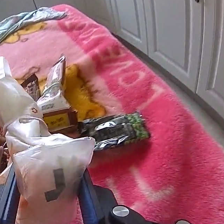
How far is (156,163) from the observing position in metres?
0.20

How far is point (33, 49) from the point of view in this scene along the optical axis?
433mm

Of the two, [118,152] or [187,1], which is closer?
[118,152]

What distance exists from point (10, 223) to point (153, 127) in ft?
0.63

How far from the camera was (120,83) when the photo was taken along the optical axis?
1.019ft

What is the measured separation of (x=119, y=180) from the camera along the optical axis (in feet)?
0.66

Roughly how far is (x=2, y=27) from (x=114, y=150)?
1.773 ft

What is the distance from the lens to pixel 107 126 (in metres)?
0.23

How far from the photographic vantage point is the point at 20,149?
11.7 centimetres

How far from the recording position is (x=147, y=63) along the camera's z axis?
52.00 inches

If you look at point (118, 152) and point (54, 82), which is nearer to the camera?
point (118, 152)

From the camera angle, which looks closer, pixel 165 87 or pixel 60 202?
pixel 60 202

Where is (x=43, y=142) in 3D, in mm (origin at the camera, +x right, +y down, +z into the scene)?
(-39, 18, 118)

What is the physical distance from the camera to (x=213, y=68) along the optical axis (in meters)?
0.79

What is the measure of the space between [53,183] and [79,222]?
0.294 feet

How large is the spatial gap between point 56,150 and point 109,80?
0.22m

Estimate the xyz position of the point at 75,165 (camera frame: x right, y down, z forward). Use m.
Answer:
(-0.019, 0.029, 0.111)
